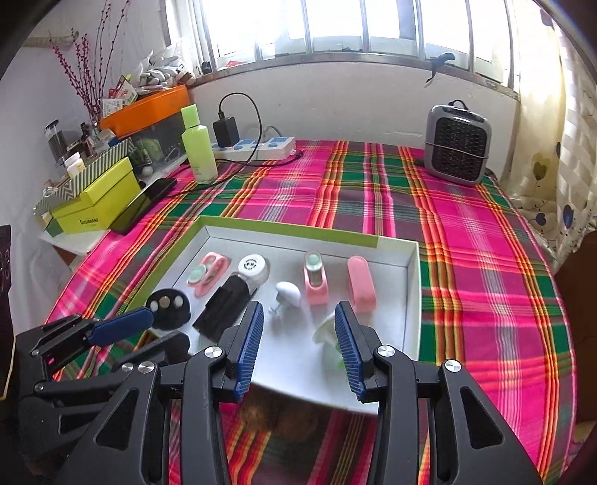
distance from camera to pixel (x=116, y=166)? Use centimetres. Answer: 36.0 centimetres
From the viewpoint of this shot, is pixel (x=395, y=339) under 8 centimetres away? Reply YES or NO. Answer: NO
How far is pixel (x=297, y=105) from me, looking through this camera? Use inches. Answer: 20.2 inches
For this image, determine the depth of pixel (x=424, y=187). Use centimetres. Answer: 31.9 centimetres
